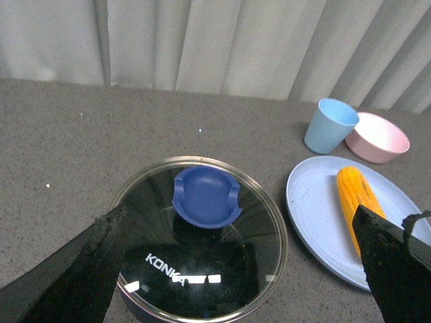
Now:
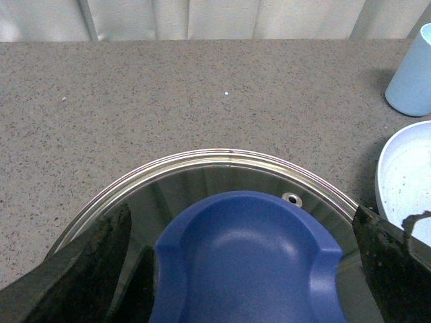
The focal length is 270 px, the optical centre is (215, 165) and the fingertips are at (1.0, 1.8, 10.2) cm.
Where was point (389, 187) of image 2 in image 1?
[297, 193]
